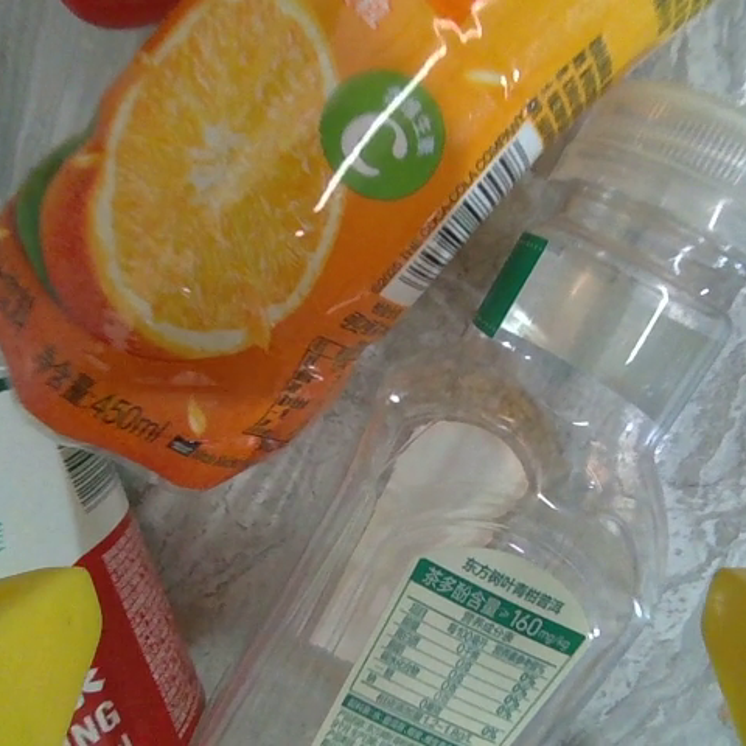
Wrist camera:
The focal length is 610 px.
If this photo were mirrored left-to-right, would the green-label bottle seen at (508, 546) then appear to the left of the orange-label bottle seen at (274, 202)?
yes
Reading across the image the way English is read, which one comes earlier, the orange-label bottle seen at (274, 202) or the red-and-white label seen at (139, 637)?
the red-and-white label
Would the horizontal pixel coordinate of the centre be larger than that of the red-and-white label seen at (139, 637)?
yes
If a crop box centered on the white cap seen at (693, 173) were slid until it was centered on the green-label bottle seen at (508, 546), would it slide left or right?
left
